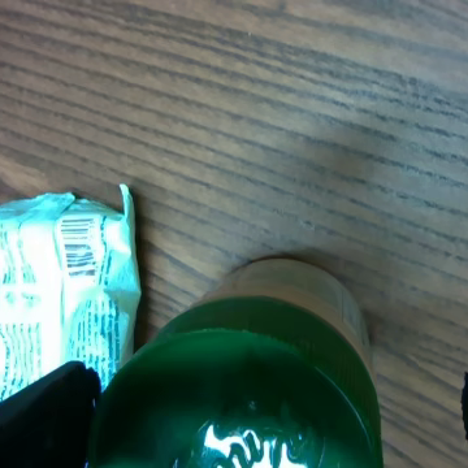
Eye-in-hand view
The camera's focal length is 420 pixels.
[request] Which way do you shift the gripper sideways to widen the gap between it and the pale green packet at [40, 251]?
[reply] Right
[request] Image-frame direction for moving the barcode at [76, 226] into line with the gripper: left or right?
[reply] Right
